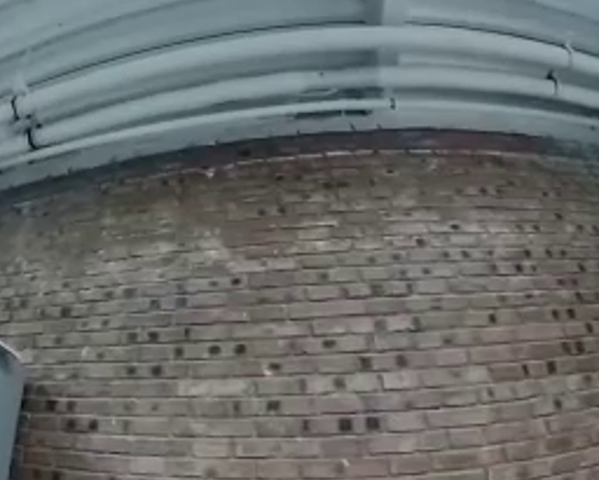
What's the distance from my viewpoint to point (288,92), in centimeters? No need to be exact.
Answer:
approx. 146 cm
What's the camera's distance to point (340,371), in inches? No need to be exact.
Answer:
approx. 41 in
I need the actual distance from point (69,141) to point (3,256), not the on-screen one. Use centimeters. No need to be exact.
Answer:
approx. 59 cm
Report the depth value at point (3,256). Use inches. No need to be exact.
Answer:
approx. 45 in
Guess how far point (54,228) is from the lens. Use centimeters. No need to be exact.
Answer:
approx. 126 cm
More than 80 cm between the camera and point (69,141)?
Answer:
yes
